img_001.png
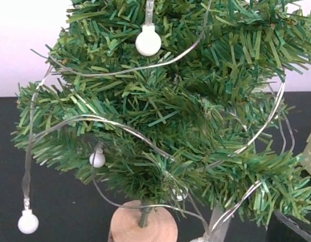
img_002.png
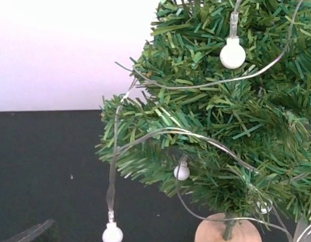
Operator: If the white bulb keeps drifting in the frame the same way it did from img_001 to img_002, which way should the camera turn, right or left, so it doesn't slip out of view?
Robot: right
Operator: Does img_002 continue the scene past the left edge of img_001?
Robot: yes
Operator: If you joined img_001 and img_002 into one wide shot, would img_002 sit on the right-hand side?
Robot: no
